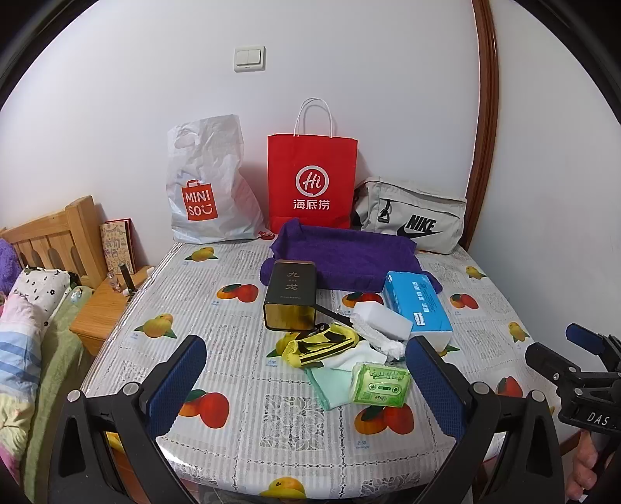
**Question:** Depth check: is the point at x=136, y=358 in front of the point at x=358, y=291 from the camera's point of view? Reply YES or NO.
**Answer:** YES

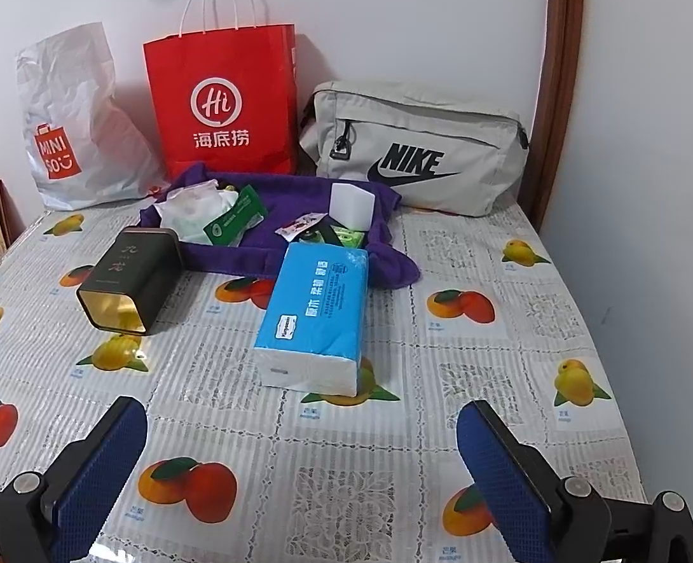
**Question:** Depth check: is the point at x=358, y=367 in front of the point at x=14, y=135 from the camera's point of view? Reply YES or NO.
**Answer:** YES

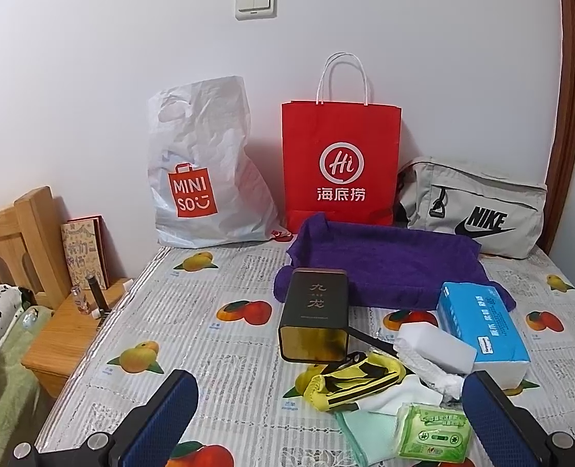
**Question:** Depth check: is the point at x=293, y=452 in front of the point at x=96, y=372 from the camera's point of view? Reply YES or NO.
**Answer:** YES

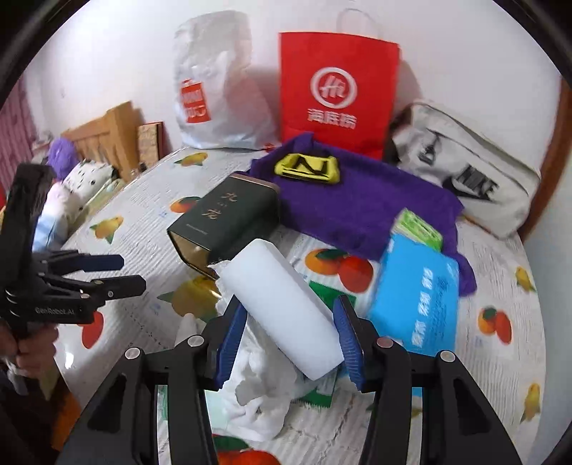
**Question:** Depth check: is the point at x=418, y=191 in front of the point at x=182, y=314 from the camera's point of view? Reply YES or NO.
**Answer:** NO

